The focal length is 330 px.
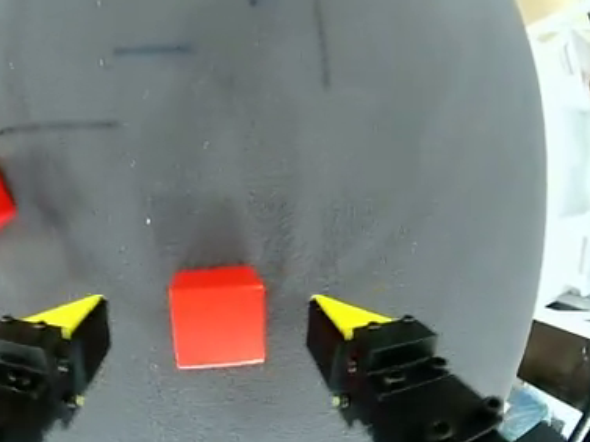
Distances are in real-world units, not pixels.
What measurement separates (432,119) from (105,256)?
0.537 feet

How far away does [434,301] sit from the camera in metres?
0.162

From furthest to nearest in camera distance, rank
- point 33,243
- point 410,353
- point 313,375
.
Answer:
point 313,375 → point 33,243 → point 410,353

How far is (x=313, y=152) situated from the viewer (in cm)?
13.6

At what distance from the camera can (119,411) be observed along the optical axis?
125 mm

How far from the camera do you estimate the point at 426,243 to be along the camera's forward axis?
157mm

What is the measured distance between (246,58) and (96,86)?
0.065 metres

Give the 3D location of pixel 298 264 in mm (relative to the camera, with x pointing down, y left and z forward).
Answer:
(18, -2, 139)

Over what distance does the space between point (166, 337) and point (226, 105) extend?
100 mm

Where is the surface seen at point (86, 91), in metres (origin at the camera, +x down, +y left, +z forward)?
(-0.052, 0.083, 0.108)

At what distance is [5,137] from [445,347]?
9.80 inches

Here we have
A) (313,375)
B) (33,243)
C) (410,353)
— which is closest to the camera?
(410,353)

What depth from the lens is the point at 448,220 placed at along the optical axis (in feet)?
0.523

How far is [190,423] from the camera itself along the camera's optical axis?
0.135 m

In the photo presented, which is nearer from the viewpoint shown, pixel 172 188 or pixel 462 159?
pixel 172 188

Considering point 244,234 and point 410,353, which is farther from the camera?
point 244,234

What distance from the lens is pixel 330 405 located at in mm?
153

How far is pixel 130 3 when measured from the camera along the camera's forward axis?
0.355 ft

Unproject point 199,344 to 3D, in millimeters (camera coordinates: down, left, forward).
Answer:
(41, 29, 100)

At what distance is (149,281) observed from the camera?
0.404ft

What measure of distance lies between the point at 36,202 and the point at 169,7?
0.340 ft

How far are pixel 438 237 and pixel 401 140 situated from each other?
0.052m
